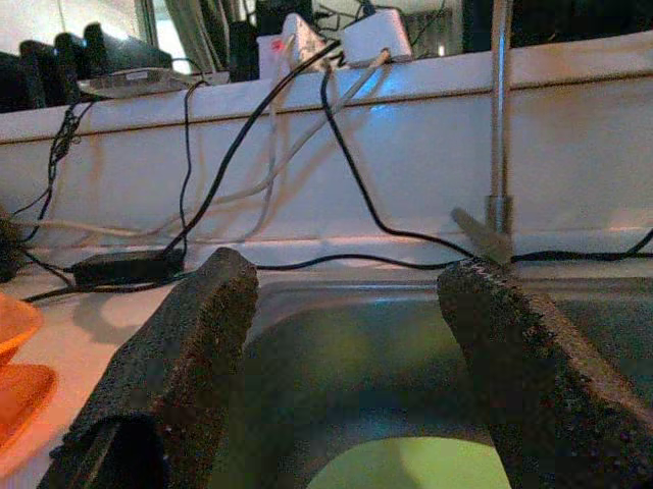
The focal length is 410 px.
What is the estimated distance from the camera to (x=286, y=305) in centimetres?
43.2

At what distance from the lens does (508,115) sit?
0.402 meters

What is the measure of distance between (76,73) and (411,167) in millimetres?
525

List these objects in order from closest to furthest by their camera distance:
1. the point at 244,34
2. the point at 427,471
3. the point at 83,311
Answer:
the point at 427,471 < the point at 83,311 < the point at 244,34

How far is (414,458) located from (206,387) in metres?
0.381

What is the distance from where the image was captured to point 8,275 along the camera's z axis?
60.5cm

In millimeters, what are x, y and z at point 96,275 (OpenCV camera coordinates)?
(-304, 46, 541)

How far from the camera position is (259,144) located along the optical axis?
502 millimetres

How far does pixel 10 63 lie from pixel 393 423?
80.4 centimetres

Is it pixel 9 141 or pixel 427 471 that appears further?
pixel 9 141

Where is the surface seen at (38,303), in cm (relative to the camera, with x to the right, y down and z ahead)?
(-35.2, 7.6, 49.8)

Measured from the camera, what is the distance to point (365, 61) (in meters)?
0.438

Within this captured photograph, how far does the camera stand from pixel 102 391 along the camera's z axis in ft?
0.199

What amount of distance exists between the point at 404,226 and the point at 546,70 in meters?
0.222

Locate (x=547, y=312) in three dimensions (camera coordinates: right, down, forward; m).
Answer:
(0.039, 0.012, 0.070)

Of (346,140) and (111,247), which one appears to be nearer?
(346,140)

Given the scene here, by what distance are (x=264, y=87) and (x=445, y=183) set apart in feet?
0.794

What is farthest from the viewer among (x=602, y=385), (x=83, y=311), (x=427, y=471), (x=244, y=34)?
(x=244, y=34)

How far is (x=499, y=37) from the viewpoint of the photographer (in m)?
0.383

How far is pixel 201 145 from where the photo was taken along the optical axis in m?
0.518

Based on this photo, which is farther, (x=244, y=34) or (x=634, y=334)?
(x=244, y=34)

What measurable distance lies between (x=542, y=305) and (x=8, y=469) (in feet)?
0.926

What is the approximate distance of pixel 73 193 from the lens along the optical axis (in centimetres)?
59.0
